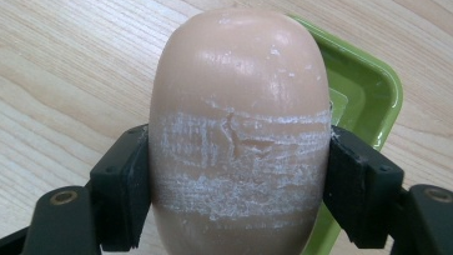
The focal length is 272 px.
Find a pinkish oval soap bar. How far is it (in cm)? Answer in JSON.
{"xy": [239, 148], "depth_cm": 7.1}
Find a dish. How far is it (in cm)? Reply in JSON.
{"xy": [363, 91], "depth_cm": 16.4}
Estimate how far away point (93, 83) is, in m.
0.173
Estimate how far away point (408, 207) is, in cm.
6.5
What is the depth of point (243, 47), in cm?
6.9
